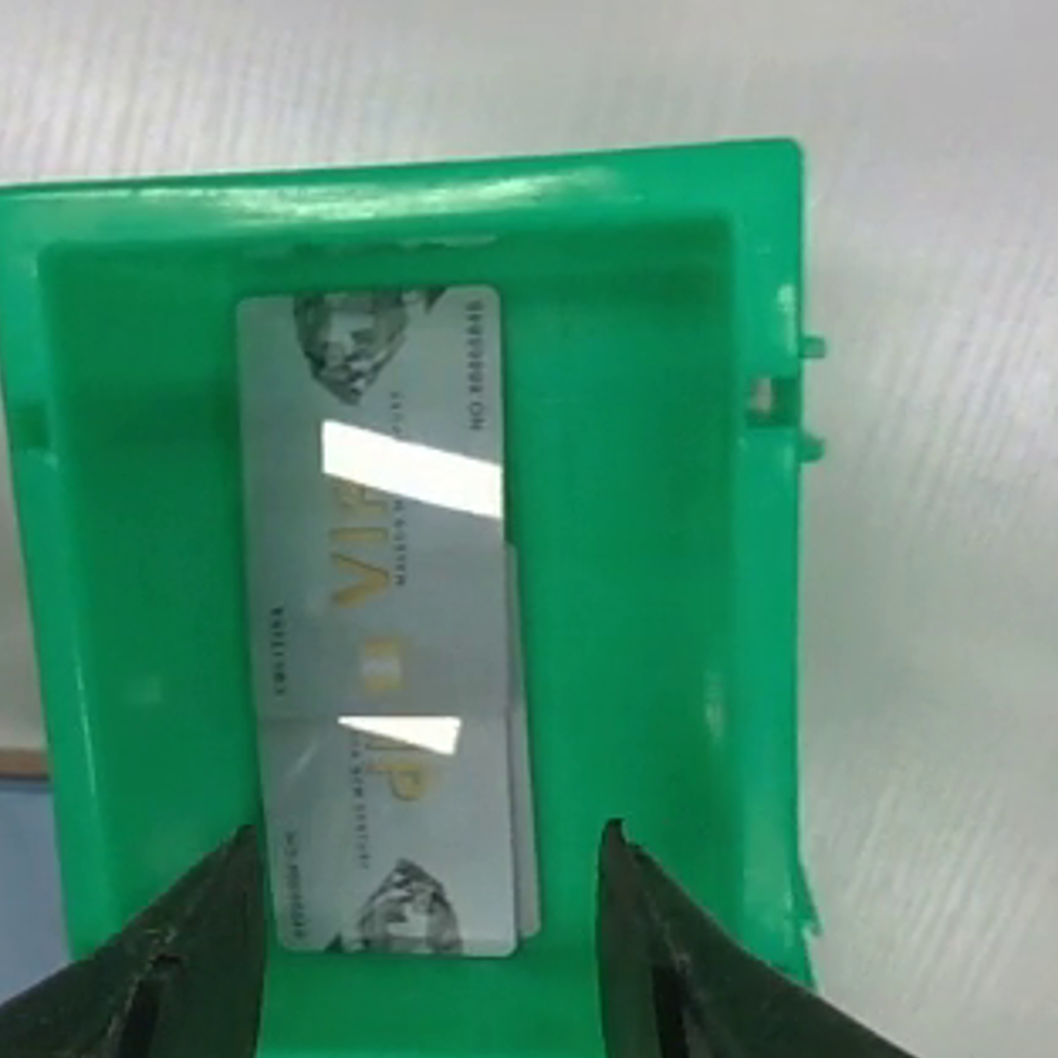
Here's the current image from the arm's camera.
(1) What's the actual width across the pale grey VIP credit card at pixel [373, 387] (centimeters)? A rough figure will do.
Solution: 6 cm.
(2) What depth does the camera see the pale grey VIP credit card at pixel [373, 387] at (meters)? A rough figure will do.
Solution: 0.27 m.
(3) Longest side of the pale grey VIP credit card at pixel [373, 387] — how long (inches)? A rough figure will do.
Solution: 6 in.
